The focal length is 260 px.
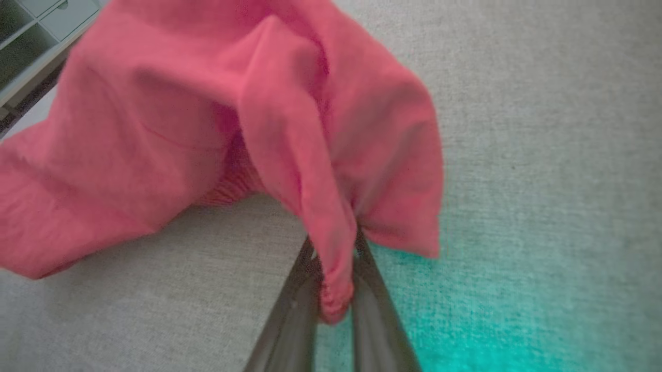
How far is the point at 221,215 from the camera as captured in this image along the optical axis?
0.415 feet

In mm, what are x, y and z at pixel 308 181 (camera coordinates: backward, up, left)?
(-65, 6, 6)

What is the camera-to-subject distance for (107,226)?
0.113 metres

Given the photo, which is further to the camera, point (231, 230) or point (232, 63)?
point (231, 230)

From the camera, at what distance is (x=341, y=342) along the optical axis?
0.293 feet

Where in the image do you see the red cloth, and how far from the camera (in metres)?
(155, 129), 0.076 metres

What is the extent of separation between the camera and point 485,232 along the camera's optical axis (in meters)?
0.090

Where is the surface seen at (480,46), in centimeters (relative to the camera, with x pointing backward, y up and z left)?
(-13.0, 8.4, -7.8)

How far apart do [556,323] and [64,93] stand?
167mm

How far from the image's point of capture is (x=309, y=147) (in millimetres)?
63

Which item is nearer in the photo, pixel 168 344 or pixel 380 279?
pixel 380 279

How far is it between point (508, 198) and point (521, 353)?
2.01 inches

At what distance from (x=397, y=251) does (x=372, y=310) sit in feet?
0.125

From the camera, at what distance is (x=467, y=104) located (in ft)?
0.376

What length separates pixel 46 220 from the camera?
116 mm

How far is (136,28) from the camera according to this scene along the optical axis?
0.217ft

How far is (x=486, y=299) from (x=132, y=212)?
0.458 ft

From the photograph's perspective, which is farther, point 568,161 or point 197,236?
point 197,236
